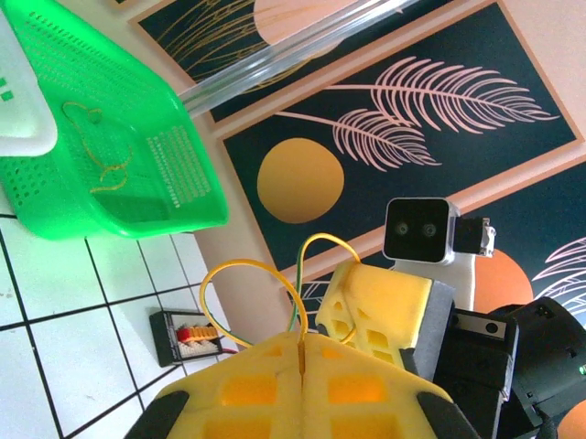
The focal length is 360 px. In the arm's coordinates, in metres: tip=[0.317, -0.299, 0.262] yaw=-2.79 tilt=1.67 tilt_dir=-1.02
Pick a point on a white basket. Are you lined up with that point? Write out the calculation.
White basket: pixel (27, 123)
Spot straight below the gripper: left of the image
Error right in the image: about -0.144 m (measured in the arm's xy plane; from this camera angle, the point appears right of the landing spot)
Error up in the image: about 0.188 m
Image right, in the arm's axes = (cos(yaw), sin(yaw)) = (cos(-2.79), sin(-2.79)) = (-0.939, -0.344)
Image up, in the arm's axes = (-sin(yaw), cos(yaw)) = (0.344, -0.939)
Move = error right * image right + error up * image up = -0.144 * (-0.939, -0.344) + 0.188 * (0.344, -0.939) = (0.200, -0.127) m
New position = tip + move = (0.317, -0.299) + (0.200, -0.127) = (0.517, -0.426) m
Length of the move = sqrt(0.200^2 + (-0.127)^2) = 0.237 m
Lined up (within 0.02 m)? 0.237 >= 0.02, so no
